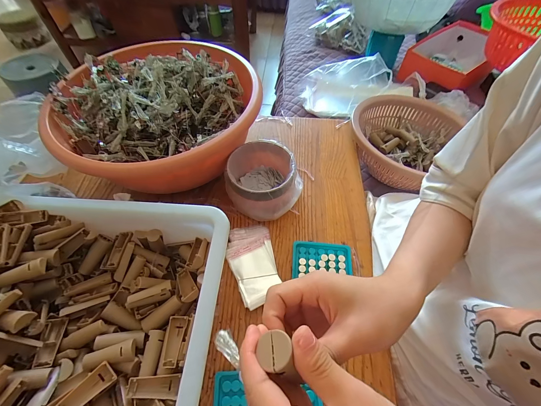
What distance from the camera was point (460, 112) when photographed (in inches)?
23.31

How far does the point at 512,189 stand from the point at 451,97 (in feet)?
1.861

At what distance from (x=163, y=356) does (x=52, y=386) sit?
3.95 inches

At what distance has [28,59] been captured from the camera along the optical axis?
1.124 m

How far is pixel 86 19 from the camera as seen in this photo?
1.413 meters

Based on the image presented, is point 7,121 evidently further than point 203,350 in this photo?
Yes

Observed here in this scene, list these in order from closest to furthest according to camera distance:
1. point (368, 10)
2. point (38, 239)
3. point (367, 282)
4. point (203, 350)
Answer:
point (367, 282)
point (203, 350)
point (38, 239)
point (368, 10)

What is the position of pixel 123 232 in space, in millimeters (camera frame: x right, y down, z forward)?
(-204, 41, 338)

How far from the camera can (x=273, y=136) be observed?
56.4 cm

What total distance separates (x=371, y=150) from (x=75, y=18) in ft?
6.149

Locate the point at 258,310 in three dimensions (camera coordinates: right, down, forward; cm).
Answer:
(-1.7, 15.9, 35.8)

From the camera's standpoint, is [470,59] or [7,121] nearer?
[7,121]

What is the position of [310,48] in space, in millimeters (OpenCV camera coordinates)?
(156, -601, 940)

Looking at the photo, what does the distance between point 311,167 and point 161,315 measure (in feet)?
1.227

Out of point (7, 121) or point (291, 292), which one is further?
point (7, 121)

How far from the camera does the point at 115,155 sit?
37.1cm

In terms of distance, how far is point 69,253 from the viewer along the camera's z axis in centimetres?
31.6

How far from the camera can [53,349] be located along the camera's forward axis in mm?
263

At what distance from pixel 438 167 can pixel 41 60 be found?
5.480 feet

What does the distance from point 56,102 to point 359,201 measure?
0.543 metres

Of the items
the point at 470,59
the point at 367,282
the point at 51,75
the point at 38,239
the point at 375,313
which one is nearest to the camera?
the point at 375,313

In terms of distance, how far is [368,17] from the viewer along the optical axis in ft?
2.294

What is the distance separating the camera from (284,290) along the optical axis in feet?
0.590
